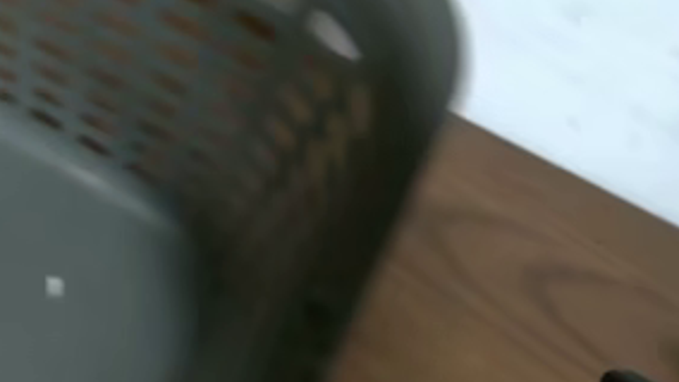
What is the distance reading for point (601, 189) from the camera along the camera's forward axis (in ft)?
2.12

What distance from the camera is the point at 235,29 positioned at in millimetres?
348

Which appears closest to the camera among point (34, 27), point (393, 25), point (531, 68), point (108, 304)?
point (393, 25)

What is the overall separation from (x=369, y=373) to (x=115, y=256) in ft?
0.59

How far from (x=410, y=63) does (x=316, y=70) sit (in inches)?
2.43

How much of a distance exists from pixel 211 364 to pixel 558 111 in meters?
0.30

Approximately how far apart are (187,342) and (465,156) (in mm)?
274

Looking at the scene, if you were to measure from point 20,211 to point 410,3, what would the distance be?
29.4 centimetres

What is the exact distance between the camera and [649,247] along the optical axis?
634mm

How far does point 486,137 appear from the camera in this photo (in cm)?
63.7

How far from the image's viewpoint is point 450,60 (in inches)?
11.00

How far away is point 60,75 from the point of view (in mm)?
424

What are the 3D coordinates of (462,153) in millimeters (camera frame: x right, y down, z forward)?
(91, -29, 623)

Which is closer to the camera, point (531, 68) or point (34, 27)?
point (34, 27)

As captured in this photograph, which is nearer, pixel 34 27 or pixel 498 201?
pixel 34 27

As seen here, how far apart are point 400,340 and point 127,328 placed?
0.19m

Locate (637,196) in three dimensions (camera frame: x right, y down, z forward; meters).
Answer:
(0.221, 0.003, 0.637)

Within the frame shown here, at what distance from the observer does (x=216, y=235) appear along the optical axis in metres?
0.47

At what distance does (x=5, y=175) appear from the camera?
46.6 cm

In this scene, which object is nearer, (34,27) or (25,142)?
(34,27)

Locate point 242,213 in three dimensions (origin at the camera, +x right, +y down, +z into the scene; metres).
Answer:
(-0.056, 0.013, 0.444)

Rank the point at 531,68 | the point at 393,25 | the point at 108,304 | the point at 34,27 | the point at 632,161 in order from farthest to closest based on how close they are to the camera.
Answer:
the point at 632,161 → the point at 531,68 → the point at 108,304 → the point at 34,27 → the point at 393,25

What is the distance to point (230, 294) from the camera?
1.546ft
